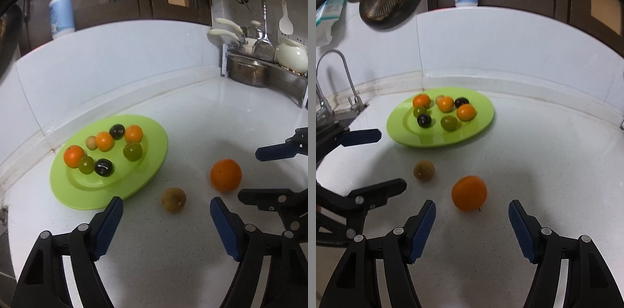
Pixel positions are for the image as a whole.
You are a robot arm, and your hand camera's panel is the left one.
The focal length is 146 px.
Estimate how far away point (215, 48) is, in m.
0.47
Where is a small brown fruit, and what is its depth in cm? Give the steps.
Position in the image: (173, 200)
Edge pixels: (173, 187), (173, 213)
Size in the image = 213 - 187 = 26 px
Actual size ~ 2.9 cm
Distance = focal length * actual size / size in the image = 146 * 2.9 / 26 = 16.3 cm
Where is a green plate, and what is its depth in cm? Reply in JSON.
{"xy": [154, 147], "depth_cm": 22.7}
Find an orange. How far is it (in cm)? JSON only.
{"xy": [225, 174], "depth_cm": 15.6}
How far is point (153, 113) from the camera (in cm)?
33.6
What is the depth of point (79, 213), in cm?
16.8
